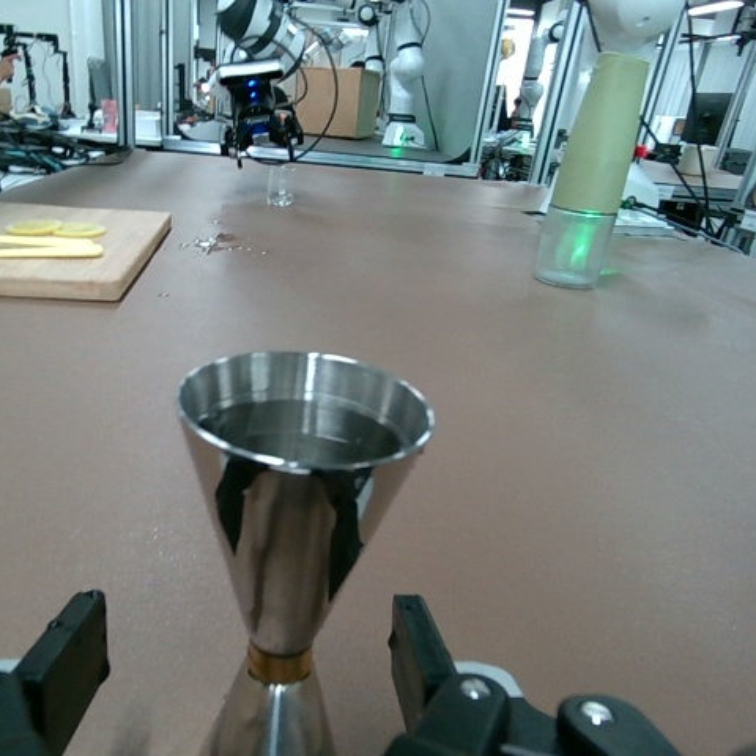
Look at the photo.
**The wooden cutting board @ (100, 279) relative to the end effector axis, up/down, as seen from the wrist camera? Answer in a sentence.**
In gripper coordinates, the vertical delta from the gripper's pointing axis to the wooden cutting board is 119 mm up.

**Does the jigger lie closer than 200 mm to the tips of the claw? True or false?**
True.

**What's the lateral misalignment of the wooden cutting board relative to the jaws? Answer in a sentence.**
To line the gripper up with the wooden cutting board, it needs to move 147 mm to the left.

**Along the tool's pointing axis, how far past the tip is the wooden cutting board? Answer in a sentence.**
The remaining forward travel before the fingers are even with the wooden cutting board is 351 mm.

